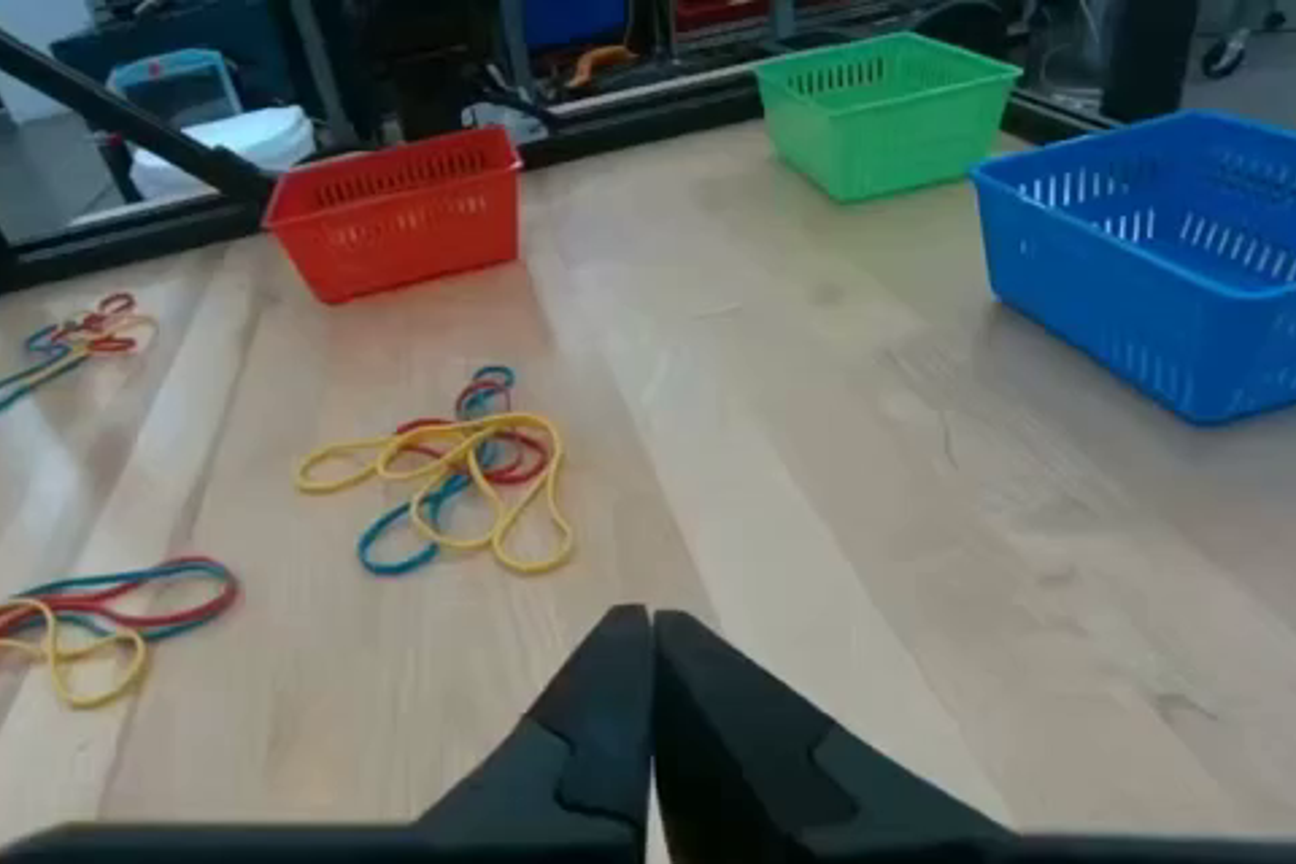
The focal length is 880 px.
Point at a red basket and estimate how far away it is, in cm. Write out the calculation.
Location: (392, 217)
Endpoints: (281, 244), (518, 190)
Span in the image = sqrt((518 - 281)**2 + (244 - 190)**2) = 243 px
Physical span ~ 13.8 cm
Depth = focal length * physical span / span in the image = 880 * 13.8 / 243 = 50.0 cm
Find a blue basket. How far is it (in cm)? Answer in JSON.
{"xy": [1208, 241], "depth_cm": 38.0}
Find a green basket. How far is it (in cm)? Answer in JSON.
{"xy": [884, 106], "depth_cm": 47.2}
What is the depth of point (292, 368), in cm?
46.5
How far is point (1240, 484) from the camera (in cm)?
27.5
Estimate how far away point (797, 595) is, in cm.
27.1
